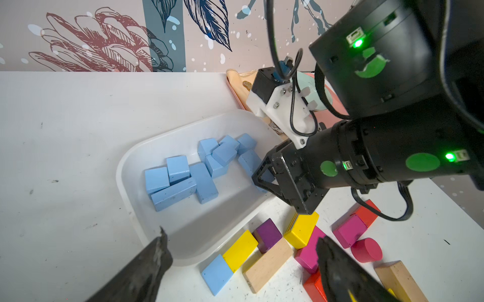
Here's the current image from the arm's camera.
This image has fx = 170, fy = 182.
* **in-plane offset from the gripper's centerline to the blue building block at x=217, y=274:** 2.9cm left, then 13.7cm down
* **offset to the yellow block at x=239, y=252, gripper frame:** 0.2cm left, then 13.6cm down, then 8.4cm forward
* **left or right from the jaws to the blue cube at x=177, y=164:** left
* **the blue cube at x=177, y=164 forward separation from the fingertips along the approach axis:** 16.3cm
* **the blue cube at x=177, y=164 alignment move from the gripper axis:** 9.9cm left, then 5.3cm down
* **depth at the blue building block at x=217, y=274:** 20.9cm
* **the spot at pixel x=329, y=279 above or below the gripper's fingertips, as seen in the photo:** below
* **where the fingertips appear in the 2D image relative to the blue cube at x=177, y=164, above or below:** below
